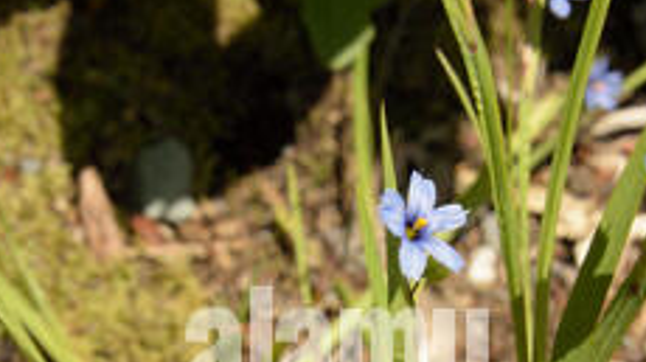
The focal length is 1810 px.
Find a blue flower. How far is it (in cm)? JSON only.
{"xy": [422, 225], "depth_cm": 26.0}
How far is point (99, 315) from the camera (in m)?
0.39
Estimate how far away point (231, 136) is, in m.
0.41
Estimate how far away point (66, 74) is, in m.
0.41
